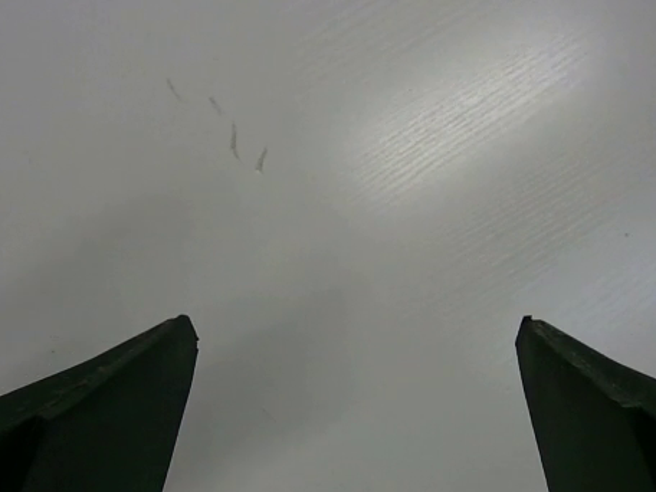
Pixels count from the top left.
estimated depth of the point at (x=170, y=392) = 13.5 cm
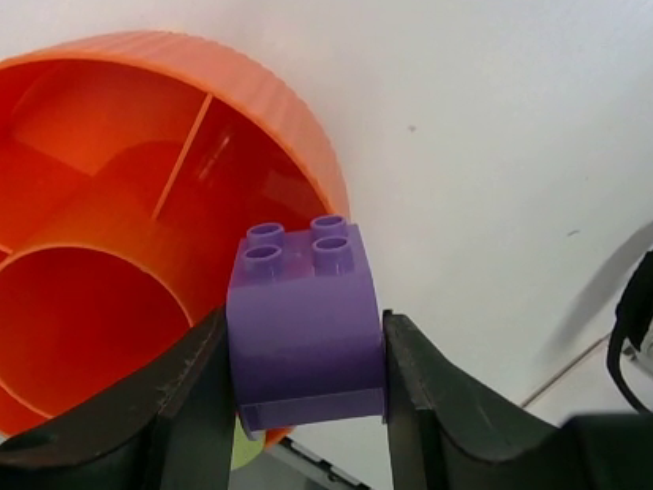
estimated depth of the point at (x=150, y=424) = 8.2 cm
